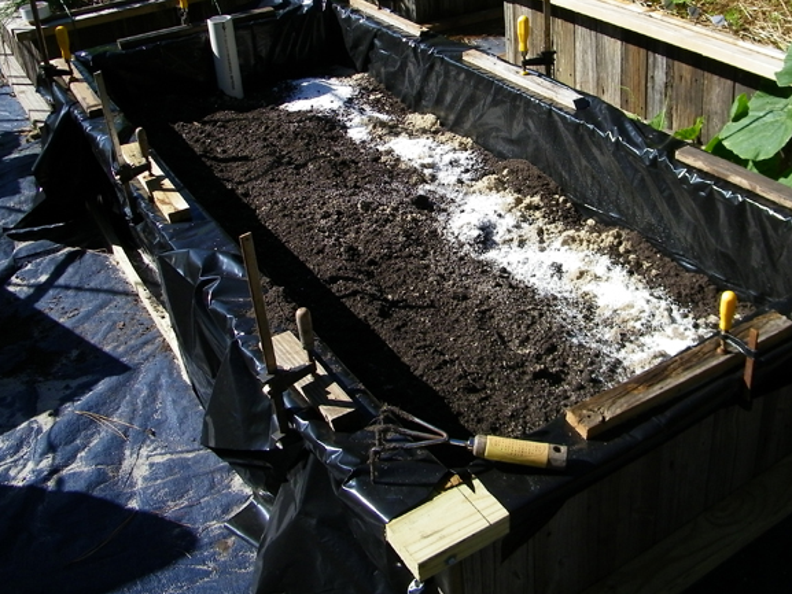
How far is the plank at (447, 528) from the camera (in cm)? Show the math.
Edge pixels: (399, 558), (498, 501)
Physical size ~ 17.5 cm
Size in the image = sqrt((498 - 399)**2 + (558 - 501)**2) = 114 px
Focal length ~ 890 px
Depth = focal length * physical size / size in the image = 890 * 17.5 / 114 = 136.6 cm
